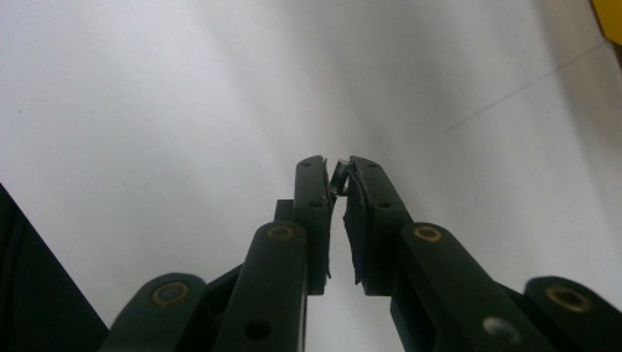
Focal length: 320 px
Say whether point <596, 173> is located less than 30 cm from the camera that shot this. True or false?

True.

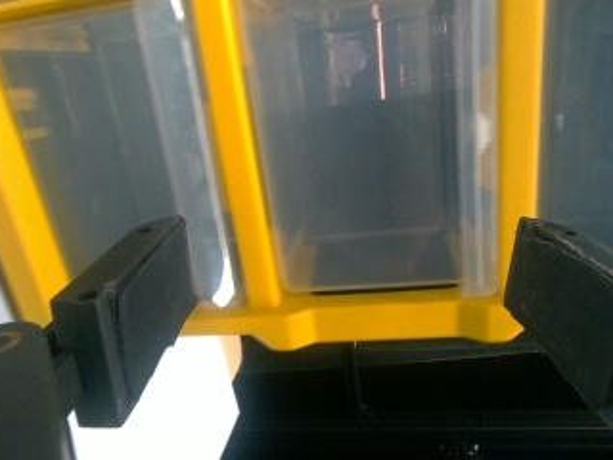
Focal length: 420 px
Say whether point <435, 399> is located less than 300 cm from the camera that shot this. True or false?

True.

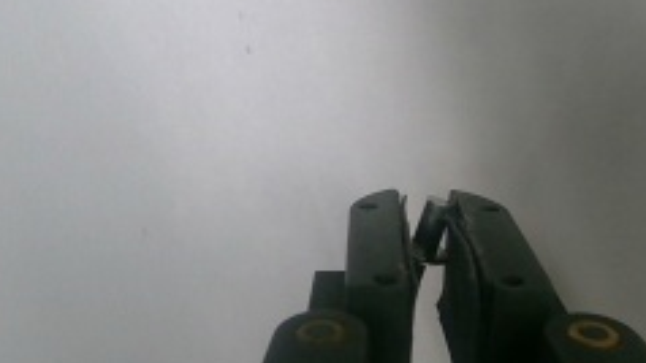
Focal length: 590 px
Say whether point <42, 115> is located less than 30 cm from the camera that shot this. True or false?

True.

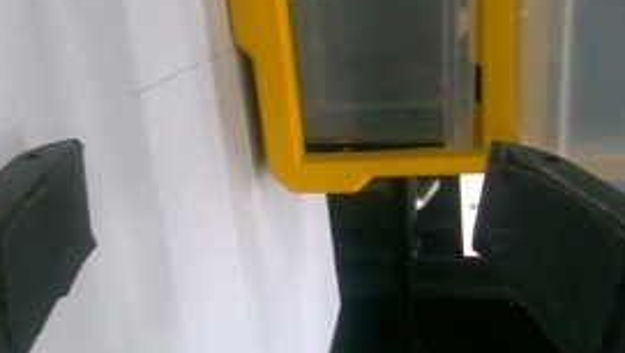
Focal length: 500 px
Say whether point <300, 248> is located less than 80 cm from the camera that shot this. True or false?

True.

